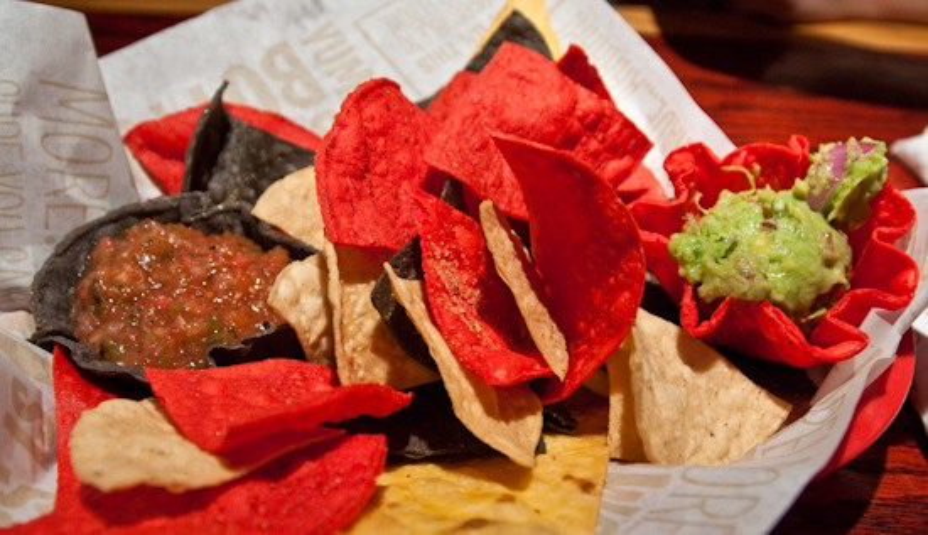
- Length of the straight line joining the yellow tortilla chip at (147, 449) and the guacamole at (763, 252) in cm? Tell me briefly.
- Estimated: 17.8 cm.
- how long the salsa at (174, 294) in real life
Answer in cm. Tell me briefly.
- Best guess, 7.0 cm.
